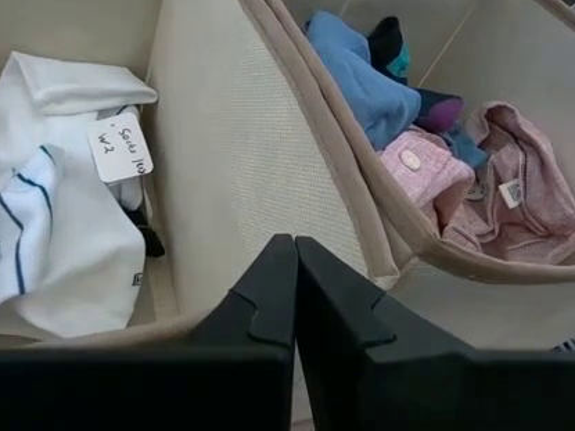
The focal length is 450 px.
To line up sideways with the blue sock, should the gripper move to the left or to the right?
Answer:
Right.
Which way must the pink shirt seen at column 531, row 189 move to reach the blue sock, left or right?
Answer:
Left.
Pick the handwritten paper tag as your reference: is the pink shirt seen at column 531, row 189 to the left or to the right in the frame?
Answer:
Right.
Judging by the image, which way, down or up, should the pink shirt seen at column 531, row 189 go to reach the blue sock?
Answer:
Up.
